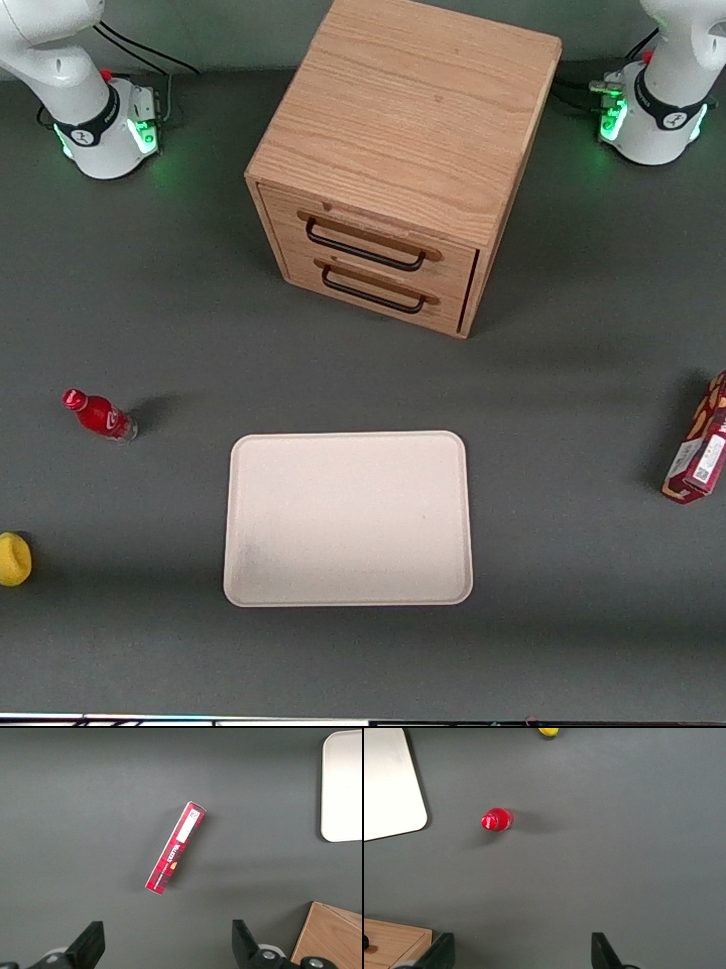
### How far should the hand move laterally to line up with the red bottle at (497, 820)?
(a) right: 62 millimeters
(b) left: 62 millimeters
(b) left: 62 millimeters

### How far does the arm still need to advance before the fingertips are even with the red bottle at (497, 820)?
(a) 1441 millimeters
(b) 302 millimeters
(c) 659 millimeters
(b) 302 millimeters

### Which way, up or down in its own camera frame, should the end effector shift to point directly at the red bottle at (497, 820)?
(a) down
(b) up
(b) up

